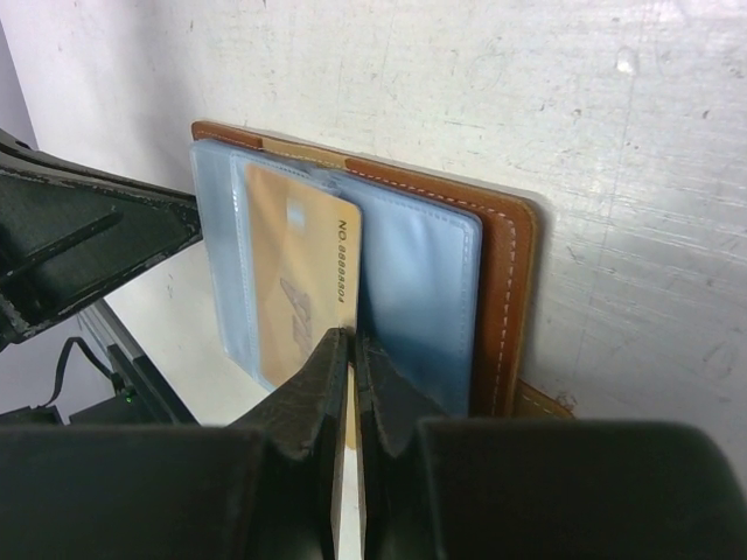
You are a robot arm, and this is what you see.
Looking down the gripper's axis, the fingertips are behind the tan-gold credit card by 2.8cm.
With respect to the fingers, the tan-gold credit card is located on the left.
